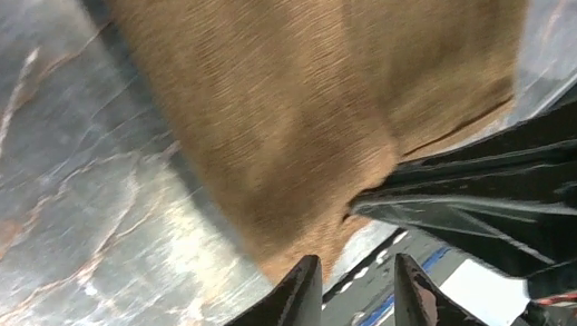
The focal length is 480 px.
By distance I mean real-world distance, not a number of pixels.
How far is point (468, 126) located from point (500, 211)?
77 millimetres

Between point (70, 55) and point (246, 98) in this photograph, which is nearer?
point (70, 55)

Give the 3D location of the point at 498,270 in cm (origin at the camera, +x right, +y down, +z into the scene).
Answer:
(8.7, 4.5, 18.6)

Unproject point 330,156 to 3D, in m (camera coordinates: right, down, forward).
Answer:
(0.014, -0.002, 0.163)

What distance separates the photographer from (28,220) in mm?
124

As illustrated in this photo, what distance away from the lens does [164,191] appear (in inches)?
5.79

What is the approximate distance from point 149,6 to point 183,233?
7.4 centimetres

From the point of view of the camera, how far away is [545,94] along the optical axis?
335mm

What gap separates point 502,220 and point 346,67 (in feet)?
0.265

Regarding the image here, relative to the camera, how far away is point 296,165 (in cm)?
15.8

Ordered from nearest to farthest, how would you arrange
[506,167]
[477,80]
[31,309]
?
[31,309], [506,167], [477,80]

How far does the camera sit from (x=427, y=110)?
20.7cm

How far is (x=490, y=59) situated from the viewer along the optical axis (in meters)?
0.216

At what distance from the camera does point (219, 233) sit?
172 millimetres

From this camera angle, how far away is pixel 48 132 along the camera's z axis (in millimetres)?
117

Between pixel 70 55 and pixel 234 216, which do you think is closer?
pixel 70 55

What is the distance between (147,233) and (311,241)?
0.060 m

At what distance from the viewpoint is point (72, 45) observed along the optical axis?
0.112 metres

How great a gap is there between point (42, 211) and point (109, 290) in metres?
0.037

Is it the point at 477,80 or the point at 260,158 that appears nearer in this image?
the point at 260,158

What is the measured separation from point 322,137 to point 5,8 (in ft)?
0.292

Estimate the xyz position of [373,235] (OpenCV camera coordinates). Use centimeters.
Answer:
(4.6, 3.9, 25.4)

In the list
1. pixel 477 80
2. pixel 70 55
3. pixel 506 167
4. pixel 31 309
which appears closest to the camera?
pixel 70 55
